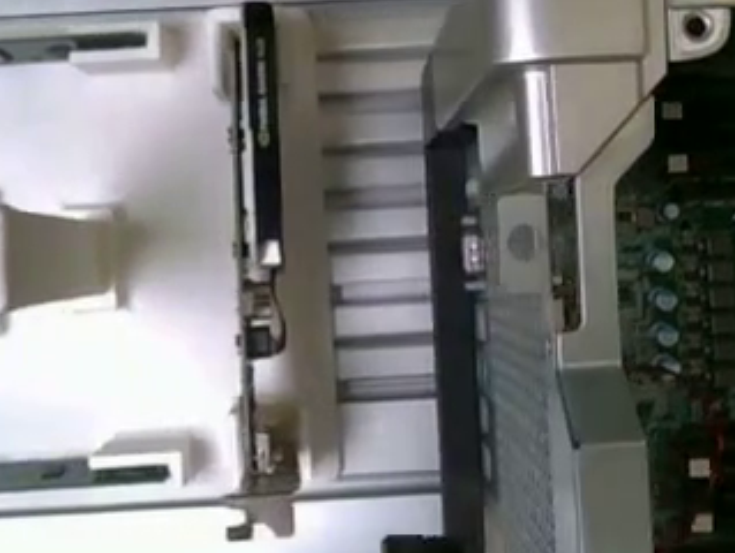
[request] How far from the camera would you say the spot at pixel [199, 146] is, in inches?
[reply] Roughly 14.3 in
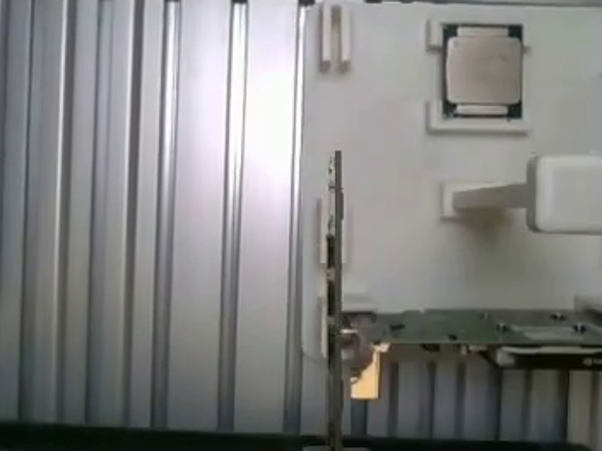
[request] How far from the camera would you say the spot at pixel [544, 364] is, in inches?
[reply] Roughly 12.6 in
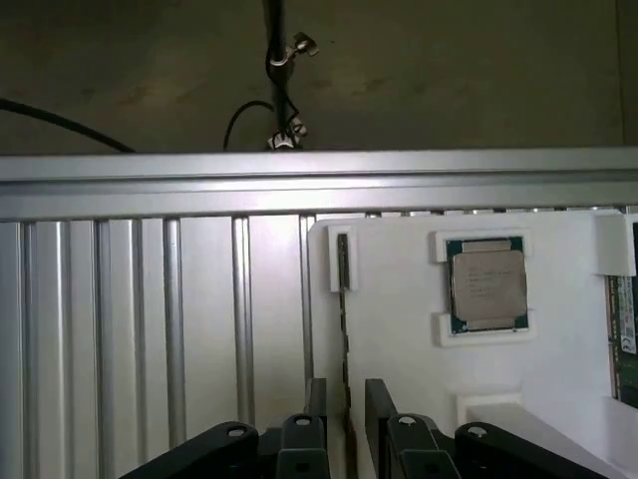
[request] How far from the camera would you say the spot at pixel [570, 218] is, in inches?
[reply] Roughly 9.3 in
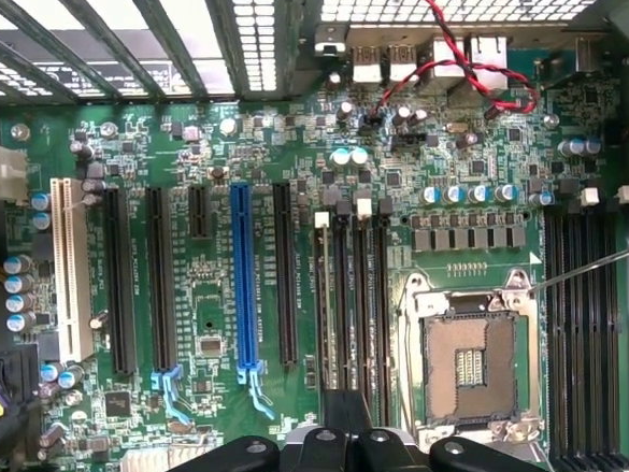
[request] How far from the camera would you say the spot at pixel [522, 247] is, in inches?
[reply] Roughly 9.0 in
